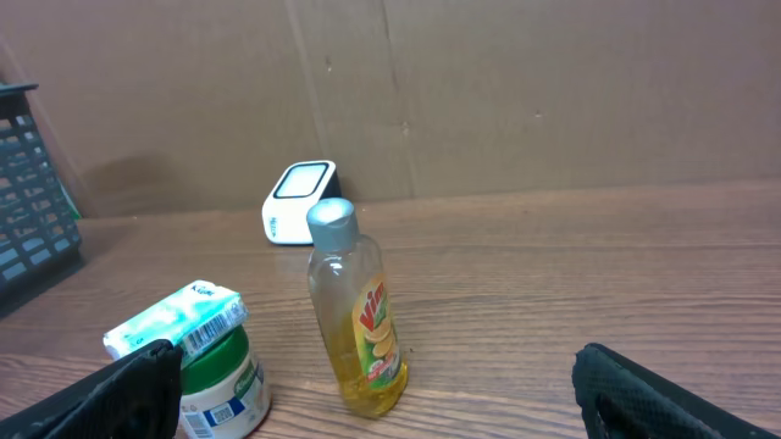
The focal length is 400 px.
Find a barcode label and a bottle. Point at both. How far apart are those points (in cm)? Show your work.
Barcode label: pixel (193, 418), depth ~ 27.5 cm
Bottle: pixel (348, 292), depth ~ 25.5 cm
Difference in the image plane ~ 14.5 cm
Depth difference = 27.5 - 25.5 = 2.0 cm
Straight-line distance = sqrt(difference in the image plane**2 + depth difference**2) = sqrt(14.5**2 + 2.0**2) = 14.6 cm
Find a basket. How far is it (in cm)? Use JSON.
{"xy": [39, 233], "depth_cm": 57.1}
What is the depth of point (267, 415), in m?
0.314
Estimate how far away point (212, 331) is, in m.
0.267
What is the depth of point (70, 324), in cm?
49.0
